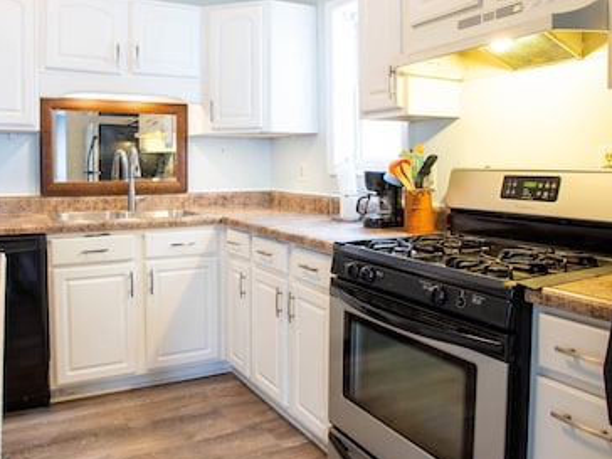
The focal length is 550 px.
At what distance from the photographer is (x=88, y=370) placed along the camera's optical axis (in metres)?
2.74

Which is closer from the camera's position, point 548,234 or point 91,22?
point 548,234

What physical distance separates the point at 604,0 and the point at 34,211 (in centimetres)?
290

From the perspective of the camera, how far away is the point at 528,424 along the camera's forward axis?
1409 millimetres

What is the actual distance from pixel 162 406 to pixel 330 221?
1.26 metres

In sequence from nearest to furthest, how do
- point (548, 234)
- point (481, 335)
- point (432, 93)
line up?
point (481, 335)
point (548, 234)
point (432, 93)

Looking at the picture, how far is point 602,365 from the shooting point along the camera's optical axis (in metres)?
1.24

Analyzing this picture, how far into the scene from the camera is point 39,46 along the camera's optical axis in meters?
2.77

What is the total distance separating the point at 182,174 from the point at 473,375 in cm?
250

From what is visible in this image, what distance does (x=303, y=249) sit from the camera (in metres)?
2.29

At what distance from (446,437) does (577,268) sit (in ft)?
1.92

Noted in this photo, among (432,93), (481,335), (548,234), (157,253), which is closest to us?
(481,335)

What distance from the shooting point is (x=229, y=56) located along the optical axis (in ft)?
10.5

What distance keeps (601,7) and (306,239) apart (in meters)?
1.24

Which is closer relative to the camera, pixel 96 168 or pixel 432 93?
pixel 432 93

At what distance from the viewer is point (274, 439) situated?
2.45 metres

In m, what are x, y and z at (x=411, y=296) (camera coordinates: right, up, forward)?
(0.30, -0.19, 1.64)

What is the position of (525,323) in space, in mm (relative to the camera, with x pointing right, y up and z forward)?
(529, -226, 1393)

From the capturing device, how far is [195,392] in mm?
2918

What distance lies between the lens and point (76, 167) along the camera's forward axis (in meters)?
3.15

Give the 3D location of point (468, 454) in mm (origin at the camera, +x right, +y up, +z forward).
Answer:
(419, -587, 1509)

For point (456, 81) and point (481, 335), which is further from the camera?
point (456, 81)

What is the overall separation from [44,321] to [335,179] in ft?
5.71
